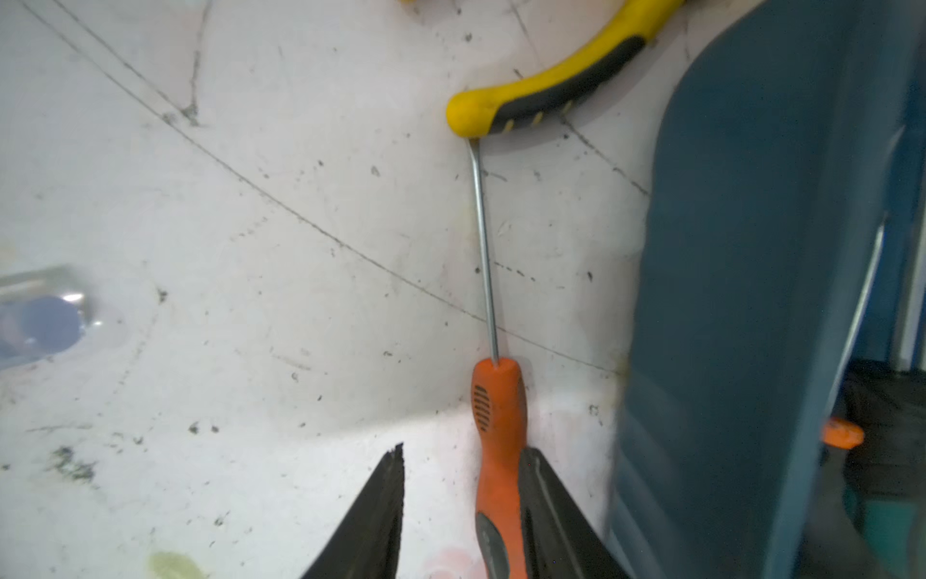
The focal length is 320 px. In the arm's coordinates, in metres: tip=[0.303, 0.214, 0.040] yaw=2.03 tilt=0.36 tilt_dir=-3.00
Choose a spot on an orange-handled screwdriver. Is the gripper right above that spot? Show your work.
Orange-handled screwdriver: pixel (499, 425)
Spot straight below the gripper: (451, 419)
Error right in the picture ≈ 0.016 m
Error up in the picture ≈ 0.005 m
Picture right, in the arm's axes = (cos(yaw), sin(yaw)) = (cos(2.03), sin(2.03)) = (-0.443, 0.896)
Picture up, in the arm's axes = (-sin(yaw), cos(yaw)) = (-0.896, -0.443)
Move = error right × picture right + error up × picture up = 0.016 × (-0.443, 0.896) + 0.005 × (-0.896, -0.443) = (-0.012, 0.012) m
Goal = tip + move = (0.303, 0.214) + (-0.012, 0.012) = (0.291, 0.226) m
Distance to move = √((-0.012)² + 0.012²) = 0.017 m
Lined up (within 0.02 m)? 0.017 < 0.02, so yes
